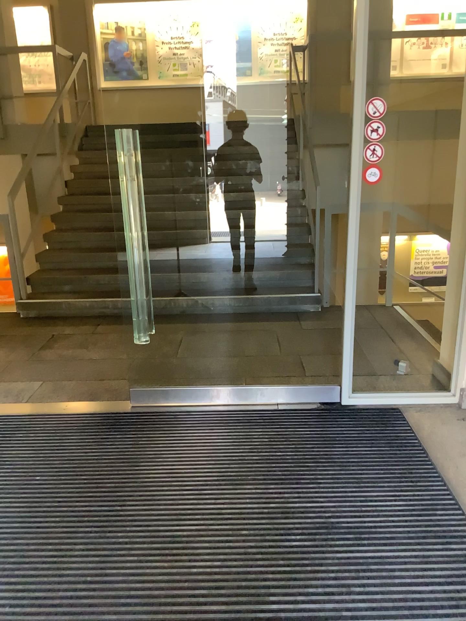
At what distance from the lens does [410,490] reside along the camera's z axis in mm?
2215

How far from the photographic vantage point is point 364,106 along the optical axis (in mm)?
2555

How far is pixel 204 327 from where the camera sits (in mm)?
4328

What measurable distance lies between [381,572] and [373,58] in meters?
2.26

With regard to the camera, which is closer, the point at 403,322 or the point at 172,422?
the point at 172,422

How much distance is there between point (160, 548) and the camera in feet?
6.34

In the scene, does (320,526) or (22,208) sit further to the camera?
(22,208)

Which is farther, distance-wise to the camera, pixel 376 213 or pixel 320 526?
pixel 376 213

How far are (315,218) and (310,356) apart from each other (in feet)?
4.97

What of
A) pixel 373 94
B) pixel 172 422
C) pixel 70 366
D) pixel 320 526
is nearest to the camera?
pixel 320 526

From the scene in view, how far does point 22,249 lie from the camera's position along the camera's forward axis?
4699mm

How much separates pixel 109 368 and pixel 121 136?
1.62m

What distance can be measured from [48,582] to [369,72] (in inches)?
102

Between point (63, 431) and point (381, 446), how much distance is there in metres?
1.66

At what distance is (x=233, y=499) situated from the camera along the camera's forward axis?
219 centimetres

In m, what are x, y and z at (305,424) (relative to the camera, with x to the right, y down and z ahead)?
(0.40, 0.65, 2.79)

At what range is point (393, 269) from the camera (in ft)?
15.7

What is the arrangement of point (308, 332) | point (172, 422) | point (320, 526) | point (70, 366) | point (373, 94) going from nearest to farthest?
point (320, 526)
point (373, 94)
point (172, 422)
point (70, 366)
point (308, 332)

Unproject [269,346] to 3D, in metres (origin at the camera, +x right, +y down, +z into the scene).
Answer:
(0.28, 0.32, 3.86)

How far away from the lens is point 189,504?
7.13ft

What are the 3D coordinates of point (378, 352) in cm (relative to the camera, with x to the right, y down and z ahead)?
(104, 34, 366)

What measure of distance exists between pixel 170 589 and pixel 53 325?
126 inches

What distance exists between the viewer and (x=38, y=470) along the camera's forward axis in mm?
2441
